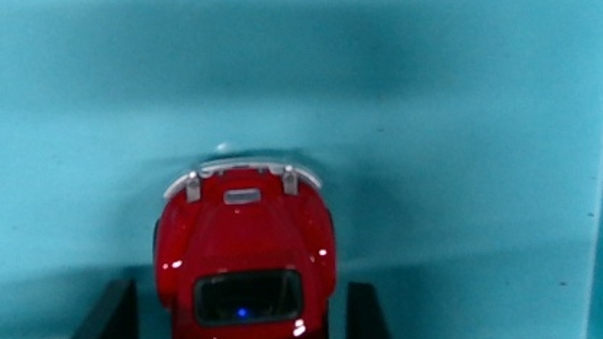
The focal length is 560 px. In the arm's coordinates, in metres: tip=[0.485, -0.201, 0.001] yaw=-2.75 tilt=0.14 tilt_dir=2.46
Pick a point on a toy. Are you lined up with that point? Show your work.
Toy: at (245, 296)
Where the gripper would land: (244, 312)
Error right in the picture ≈ 0.001 m
Error up in the picture ≈ 0.027 m
Picture right, in the arm's axes = (cos(yaw), sin(yaw)) = (cos(-2.75), sin(-2.75)) = (-0.924, -0.382)
Picture up, in the arm's axes = (-sin(yaw), cos(yaw)) = (0.382, -0.924)
Move = error right × picture right + error up × picture up = 0.001 × (-0.924, -0.382) + 0.027 × (0.382, -0.924) = (0.009, -0.025) m
Goal = tip + move = (0.485, -0.201) + (0.009, -0.025) = (0.494, -0.226) m
Length of the move = √(0.009² + (-0.025)²) = 0.027 m
Lined up (within 0.02 m)? 0.027 ≥ 0.02, so no
